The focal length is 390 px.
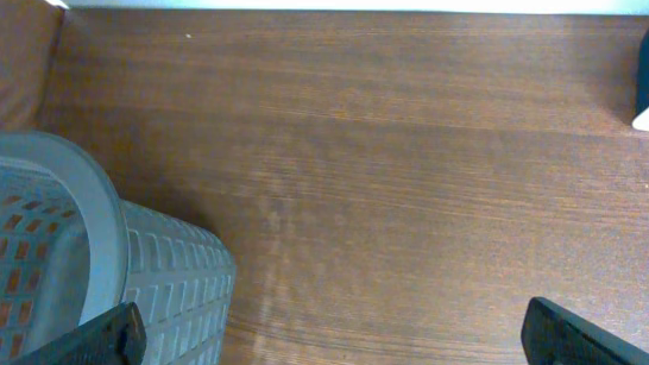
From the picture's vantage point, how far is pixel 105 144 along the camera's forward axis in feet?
1.785

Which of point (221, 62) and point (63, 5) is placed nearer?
point (221, 62)

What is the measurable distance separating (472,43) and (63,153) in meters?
0.446

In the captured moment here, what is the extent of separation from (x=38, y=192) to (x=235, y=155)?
0.210 m

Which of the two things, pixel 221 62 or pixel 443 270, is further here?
pixel 221 62

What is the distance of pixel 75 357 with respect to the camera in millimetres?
74

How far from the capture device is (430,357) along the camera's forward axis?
0.415 meters

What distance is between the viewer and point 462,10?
48.2 centimetres

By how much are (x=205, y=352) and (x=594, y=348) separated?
0.392 m

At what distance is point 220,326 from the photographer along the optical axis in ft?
1.425

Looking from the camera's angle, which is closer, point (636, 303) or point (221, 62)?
point (636, 303)

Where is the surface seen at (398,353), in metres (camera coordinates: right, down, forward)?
(0.082, 0.189, 0.422)

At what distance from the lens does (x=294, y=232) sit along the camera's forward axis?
0.470 meters

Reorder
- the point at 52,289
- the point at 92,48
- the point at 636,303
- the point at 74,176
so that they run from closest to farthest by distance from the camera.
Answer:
the point at 74,176
the point at 636,303
the point at 52,289
the point at 92,48

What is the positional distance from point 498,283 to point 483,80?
9.45 inches

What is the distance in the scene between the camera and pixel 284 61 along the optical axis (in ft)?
1.697

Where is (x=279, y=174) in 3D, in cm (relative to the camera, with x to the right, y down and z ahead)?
(-5.5, -1.0, 48.8)

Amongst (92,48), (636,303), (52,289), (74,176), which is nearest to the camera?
(74,176)

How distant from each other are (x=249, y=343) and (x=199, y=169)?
0.742 feet

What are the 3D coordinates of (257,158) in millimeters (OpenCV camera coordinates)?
(-85, -30, 498)

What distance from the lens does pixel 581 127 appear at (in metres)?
0.431

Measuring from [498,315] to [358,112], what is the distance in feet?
0.934

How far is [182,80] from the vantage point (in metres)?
0.541
